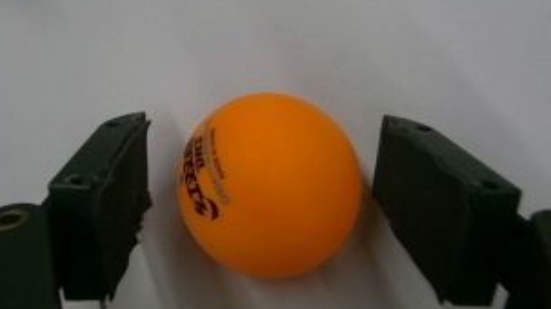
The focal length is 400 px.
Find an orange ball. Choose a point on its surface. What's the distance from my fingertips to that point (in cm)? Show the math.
Where the fingertips would meet: at (254, 133), depth ≈ 11.2 cm
Orange ball: at (270, 184), depth ≈ 7.2 cm
Forward = object depth - fingertip depth = 7.2 - 11.2 = -4.0 cm
Right of the fingertips ≈ 0.0 cm
Down from the fingertips ≈ 0.7 cm
Straight-line distance = sqrt(forward^2 + right^2 + down^2) = sqrt((-4.0)^2 + 0.0^2 + 0.7^2) = 4.1 cm
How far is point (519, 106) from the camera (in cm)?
11.7
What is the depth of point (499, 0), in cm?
13.6
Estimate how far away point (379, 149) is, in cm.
9.0
